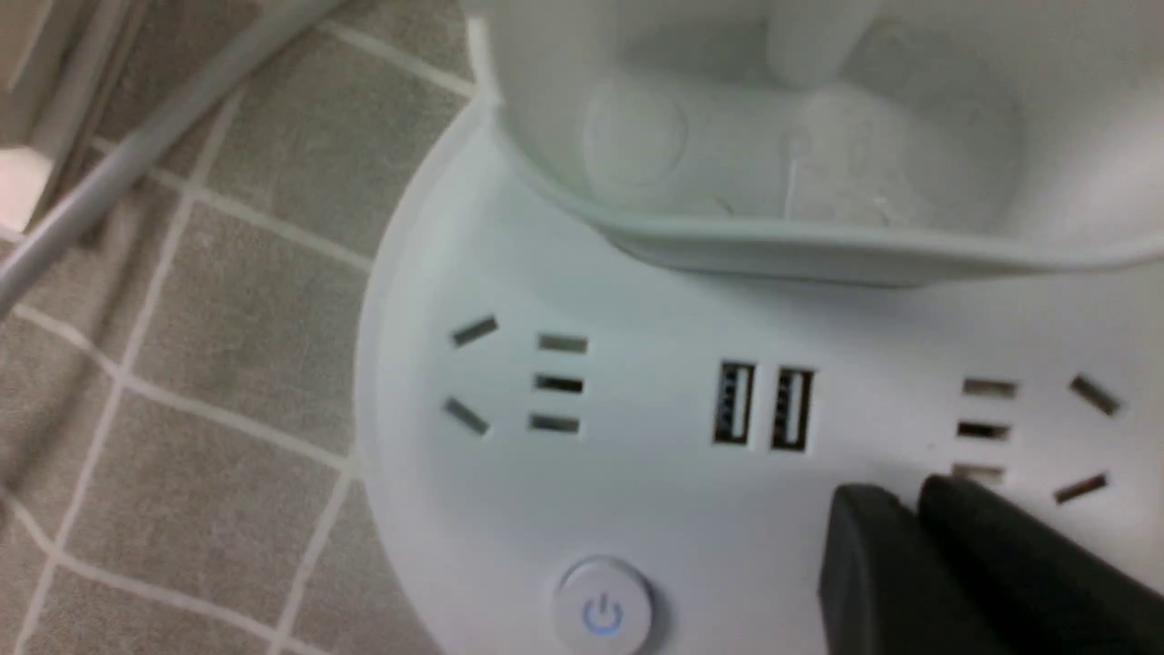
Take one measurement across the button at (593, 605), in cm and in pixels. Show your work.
True span ≈ 1.4 cm
Edges: (554, 605), (651, 605)
Apparent span = 651 − 554 = 97 px
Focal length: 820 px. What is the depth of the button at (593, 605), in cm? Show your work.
Distance from the camera = focal length × true span ÷ apparent span = 820 × 1.4 ÷ 97 = 11.8 cm
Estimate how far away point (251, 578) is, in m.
0.155
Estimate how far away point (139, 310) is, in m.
0.152
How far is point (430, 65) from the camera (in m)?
0.142
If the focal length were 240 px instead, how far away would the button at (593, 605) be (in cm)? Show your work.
Distance from the camera = focal length × true span ÷ apparent span = 240 × 1.4 ÷ 97 = 3.5 cm
